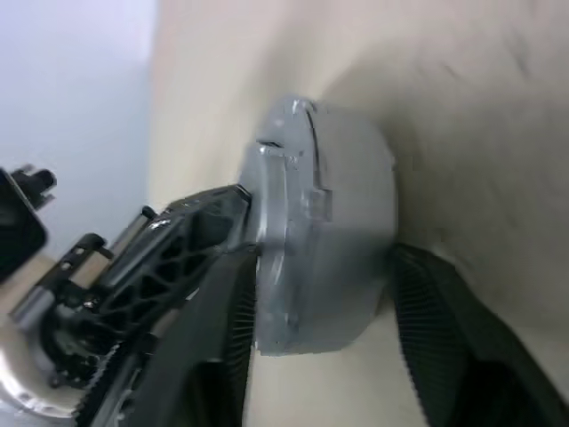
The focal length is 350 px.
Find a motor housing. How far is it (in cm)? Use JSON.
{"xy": [351, 223], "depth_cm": 8.9}
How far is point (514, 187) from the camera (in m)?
0.08
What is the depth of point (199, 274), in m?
0.12
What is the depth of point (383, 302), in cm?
10.7
